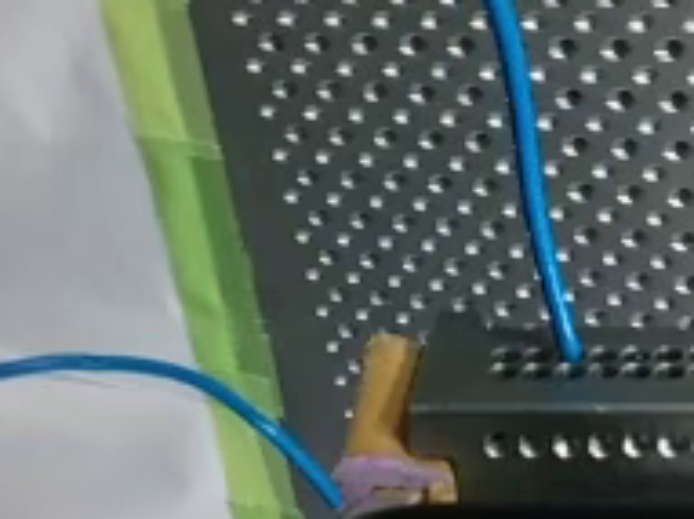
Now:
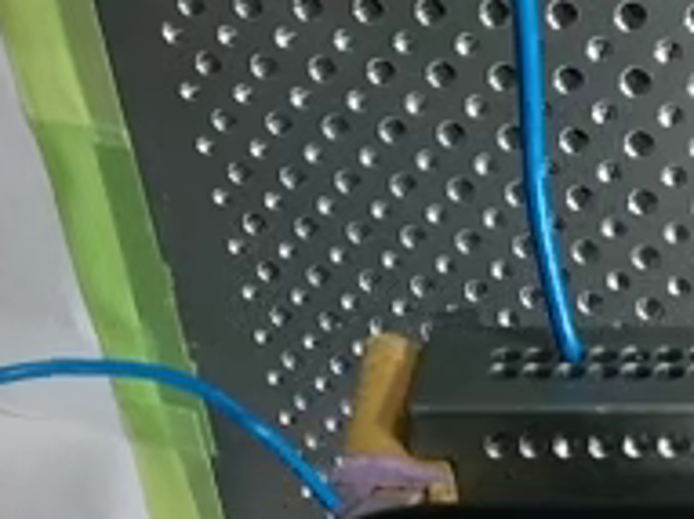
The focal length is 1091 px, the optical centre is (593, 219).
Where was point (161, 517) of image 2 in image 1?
[233, 472]
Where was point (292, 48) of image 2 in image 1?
[353, 76]
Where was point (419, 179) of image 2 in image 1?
[454, 179]
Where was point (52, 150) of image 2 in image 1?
[153, 161]
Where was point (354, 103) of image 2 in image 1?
[401, 118]
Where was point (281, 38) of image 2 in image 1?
[344, 68]
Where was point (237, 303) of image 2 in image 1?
[304, 284]
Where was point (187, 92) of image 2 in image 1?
[267, 112]
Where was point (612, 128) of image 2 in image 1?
[606, 136]
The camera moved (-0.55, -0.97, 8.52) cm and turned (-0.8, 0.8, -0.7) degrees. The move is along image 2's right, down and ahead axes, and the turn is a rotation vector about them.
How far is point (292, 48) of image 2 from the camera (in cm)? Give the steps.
In image 1: (353, 76)
Lens distortion: small
Corrected for the turn = (353, 76) rotated by (0.8, -0.8, 0.7) degrees = (338, 57)
Disparity in x = 338 - 292 = 46 px
Pixels from centre = 338 - 593 = -255 px
Depth = (focal length * move right - pixels from centre * move ahead) / disparity = (1091 * (-0.55) - (-255) * 8.52) / 46 = (-600.05 - (-2172.6)) / 46 = 1572.55 / 46 = 34.2 cm
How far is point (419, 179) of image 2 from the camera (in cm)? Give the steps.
In image 1: (454, 179)
Lens distortion: small
Corrected for the turn = (454, 179) rotated by (0.8, -0.8, 0.7) degrees = (439, 162)
Disparity in x = 439 - 419 = 20 px
Pixels from centre = 439 - 593 = -154 px
Depth = (focal length * move right - pixels from centre * move ahead) / disparity = (1091 * (-0.55) - (-154) * 8.52) / 20 = (-600.05 - (-1312.08)) / 20 = 712.03 / 20 = 35.6 cm
